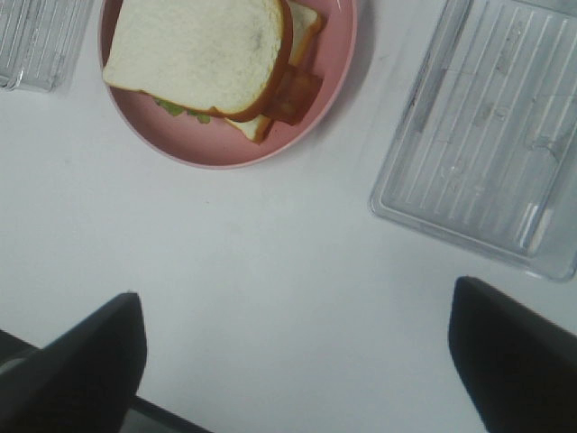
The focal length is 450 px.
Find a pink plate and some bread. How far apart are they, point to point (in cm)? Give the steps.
Pink plate: at (215, 144), depth ≈ 36.5 cm
Bread: at (211, 58), depth ≈ 31.7 cm
Difference across the image ≈ 5.5 cm
Depth difference = 36.5 - 31.7 = 4.8 cm
Straight-line distance = √(difference across the image² + depth difference²) = √(5.5² + 4.8²) = 7.3 cm
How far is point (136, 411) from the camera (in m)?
0.40
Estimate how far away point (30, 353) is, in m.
0.42
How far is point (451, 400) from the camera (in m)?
0.34
